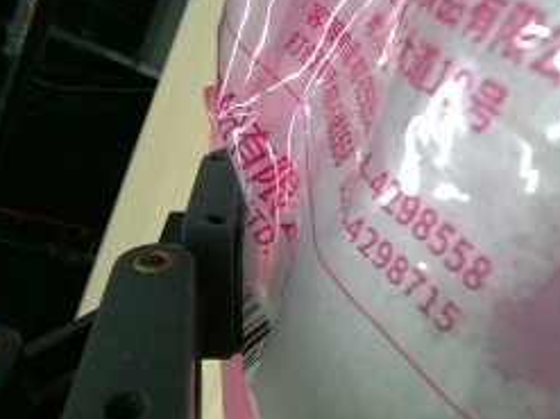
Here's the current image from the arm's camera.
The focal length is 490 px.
Tell me how far into the scene point 73,3 sits, measured from the camera. Report lengths in centimeters.
142.6 centimetres
depth check: point 338,30 beyond point 121,238? (yes/no)
no
Need depth of point 406,363 from the camera. Report lengths in centimeters.
6.2 centimetres
What's the z-distance of point 270,137 from the camera (centimeters)?
10.6 centimetres
How far away does point 17,16 sit from the point where this was shot (centimeters)?
121.9 centimetres
How far away from the viewer does point 159,53 sit (centimeters)?
159.6 centimetres
